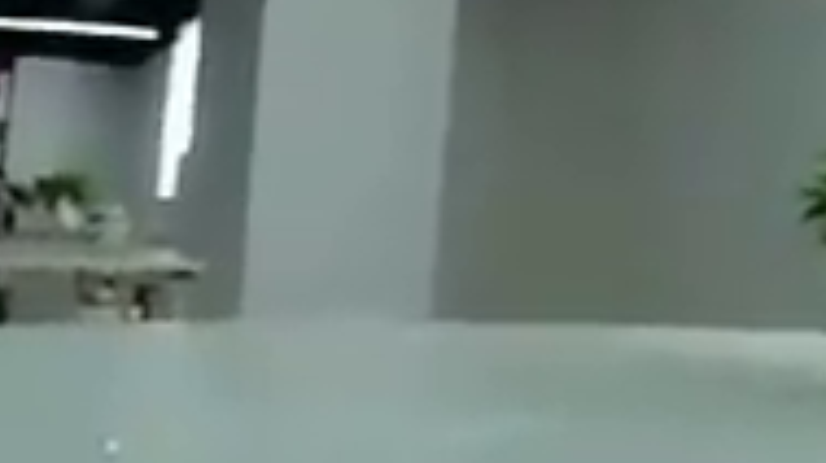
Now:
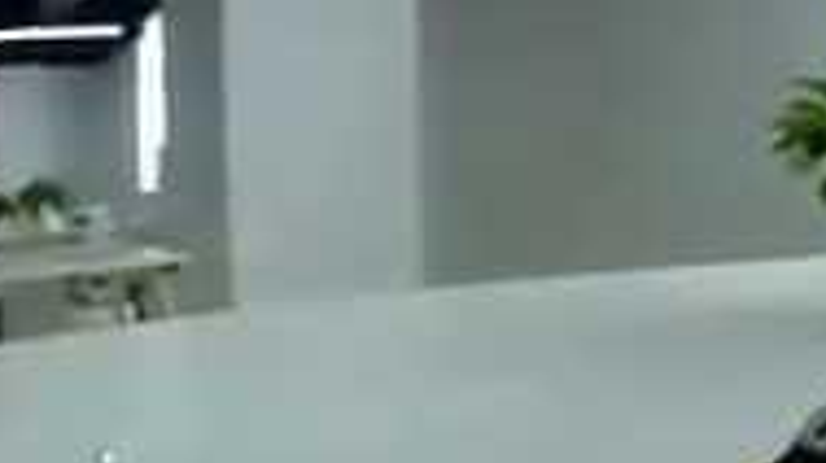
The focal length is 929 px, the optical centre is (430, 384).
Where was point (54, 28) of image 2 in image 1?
[91, 24]
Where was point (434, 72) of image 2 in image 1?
[465, 110]
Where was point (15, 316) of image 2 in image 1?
[21, 303]
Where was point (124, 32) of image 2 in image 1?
[160, 36]
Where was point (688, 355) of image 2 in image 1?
[698, 414]
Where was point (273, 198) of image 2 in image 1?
[292, 218]
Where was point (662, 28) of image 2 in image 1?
[695, 90]
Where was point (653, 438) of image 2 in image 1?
out of view
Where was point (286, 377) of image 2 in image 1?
[296, 393]
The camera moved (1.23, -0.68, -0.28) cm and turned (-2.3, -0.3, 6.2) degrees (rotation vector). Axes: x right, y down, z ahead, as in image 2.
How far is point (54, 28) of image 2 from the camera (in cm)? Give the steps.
In image 1: (91, 24)
Lens distortion: too large to triangulate
Depth ≈ 487.5 cm
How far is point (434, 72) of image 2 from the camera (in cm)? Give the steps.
In image 1: (465, 110)
Lens distortion: too large to triangulate
Depth ≈ 409.2 cm
